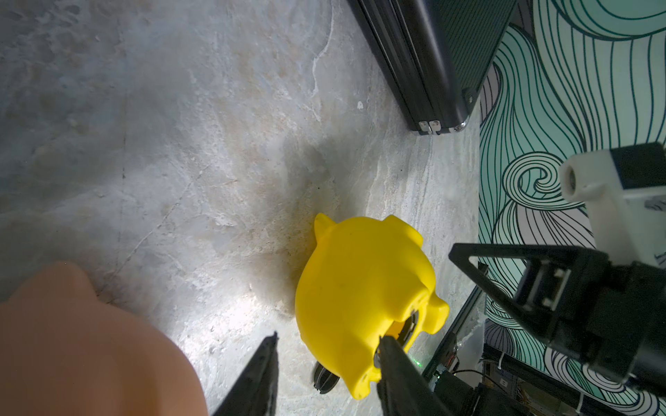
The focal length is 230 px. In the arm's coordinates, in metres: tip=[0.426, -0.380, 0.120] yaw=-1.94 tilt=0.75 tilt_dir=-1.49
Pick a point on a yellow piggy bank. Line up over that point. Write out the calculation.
Yellow piggy bank: pixel (366, 295)
Going straight down, the gripper lands at: (237, 264)
Error right in the picture ~ 0.051 m
Error up in the picture ~ -0.007 m
Picture right, in the arm's axes = (cos(yaw), sin(yaw)) = (cos(-1.94), sin(-1.94)) = (-0.361, -0.933)
Picture up, in the arm's axes = (-sin(yaw), cos(yaw)) = (0.933, -0.361)
Move = error right * picture right + error up * picture up = 0.051 * (-0.361, -0.933) + (-0.007) * (0.933, -0.361) = (-0.025, -0.045) m
New position = tip + move = (0.426, -0.380) + (-0.025, -0.045) = (0.401, -0.425) m
Distance to move = sqrt((-0.025)**2 + (-0.045)**2) = 0.051 m
Lined up already (within 0.02 m)? 0.051 >= 0.02, so no
